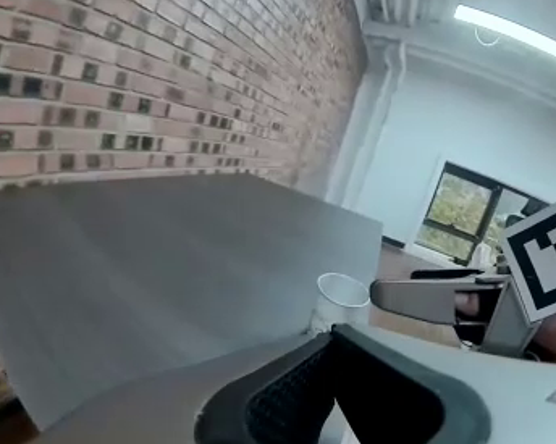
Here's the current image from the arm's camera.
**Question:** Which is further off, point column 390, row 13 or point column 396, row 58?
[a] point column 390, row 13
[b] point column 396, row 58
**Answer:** [b]

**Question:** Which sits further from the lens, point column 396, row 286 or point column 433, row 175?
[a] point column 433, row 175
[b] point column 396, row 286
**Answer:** [a]

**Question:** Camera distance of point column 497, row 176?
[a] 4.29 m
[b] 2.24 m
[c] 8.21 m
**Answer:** [b]

